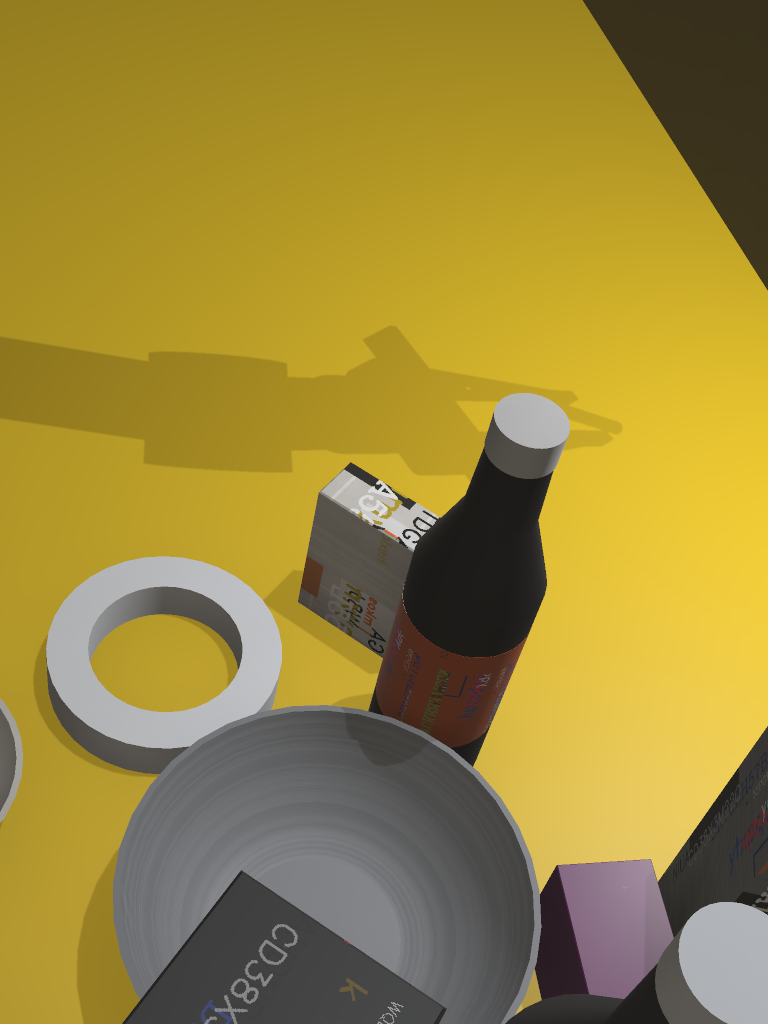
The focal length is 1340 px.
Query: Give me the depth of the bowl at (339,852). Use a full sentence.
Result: The range from the camera to the bowl at (339,852) is 0.629 m.
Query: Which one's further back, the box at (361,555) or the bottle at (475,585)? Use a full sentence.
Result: Of the box at (361,555) and the bottle at (475,585), the more remote from the camera is the box.
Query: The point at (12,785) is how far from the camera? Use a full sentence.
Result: From the viewpoint of this photo, the point at (12,785) is 0.600 m away.
